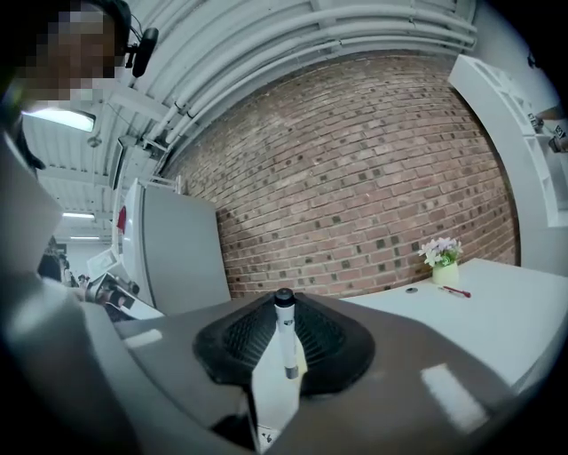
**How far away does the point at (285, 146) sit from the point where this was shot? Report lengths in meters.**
0.786 m.

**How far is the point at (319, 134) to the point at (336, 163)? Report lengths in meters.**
0.228 m.

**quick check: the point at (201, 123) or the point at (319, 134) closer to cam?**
The point at (319, 134).

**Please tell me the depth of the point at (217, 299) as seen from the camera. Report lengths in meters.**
0.740 m.

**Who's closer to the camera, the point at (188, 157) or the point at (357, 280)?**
The point at (357, 280).

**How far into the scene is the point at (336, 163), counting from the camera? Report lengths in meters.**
0.662 m.

